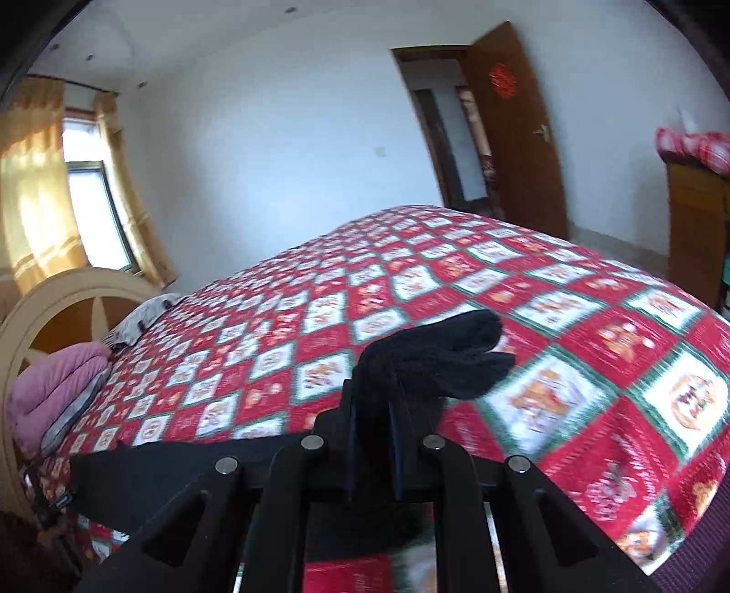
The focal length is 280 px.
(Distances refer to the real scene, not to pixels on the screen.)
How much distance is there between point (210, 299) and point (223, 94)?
2081 millimetres

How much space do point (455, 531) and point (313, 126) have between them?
2610 millimetres

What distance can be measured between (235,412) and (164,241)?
2615 millimetres

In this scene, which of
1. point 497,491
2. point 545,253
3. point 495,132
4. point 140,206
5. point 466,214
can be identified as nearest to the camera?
point 497,491

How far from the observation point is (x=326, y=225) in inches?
93.56

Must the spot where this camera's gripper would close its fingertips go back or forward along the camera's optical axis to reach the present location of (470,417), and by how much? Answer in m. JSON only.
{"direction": "forward", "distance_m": 0.076}

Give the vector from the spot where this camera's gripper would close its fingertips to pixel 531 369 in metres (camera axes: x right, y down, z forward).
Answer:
(0.141, 0.012, 0.082)

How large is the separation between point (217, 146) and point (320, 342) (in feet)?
8.026

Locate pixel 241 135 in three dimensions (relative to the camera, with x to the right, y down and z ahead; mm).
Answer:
(-1111, -1561, 1907)

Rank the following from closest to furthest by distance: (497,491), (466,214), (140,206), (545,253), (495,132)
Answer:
(497,491)
(545,253)
(466,214)
(140,206)
(495,132)

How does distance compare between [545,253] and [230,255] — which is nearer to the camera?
[545,253]

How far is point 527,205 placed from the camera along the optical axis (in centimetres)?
226.7

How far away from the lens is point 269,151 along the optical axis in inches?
79.62

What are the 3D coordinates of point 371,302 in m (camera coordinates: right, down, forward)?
(0.006, -0.022, 0.551)

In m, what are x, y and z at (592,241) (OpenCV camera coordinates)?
(1.747, -0.567, 1.606)

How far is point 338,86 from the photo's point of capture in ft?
6.097

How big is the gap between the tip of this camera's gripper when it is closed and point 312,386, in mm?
243

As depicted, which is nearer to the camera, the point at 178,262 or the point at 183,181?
the point at 183,181

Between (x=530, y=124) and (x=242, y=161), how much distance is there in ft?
8.205

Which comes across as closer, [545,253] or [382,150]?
[545,253]

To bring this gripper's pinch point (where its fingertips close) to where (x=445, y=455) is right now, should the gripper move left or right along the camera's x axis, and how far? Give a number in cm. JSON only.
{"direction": "right", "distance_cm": 2.1}

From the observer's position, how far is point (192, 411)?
40.4cm

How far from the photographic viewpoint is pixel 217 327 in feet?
2.406

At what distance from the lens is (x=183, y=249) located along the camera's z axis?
2195mm

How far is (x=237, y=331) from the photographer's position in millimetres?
677

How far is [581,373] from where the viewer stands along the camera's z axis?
16.8 cm

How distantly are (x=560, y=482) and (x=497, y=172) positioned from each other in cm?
315.7
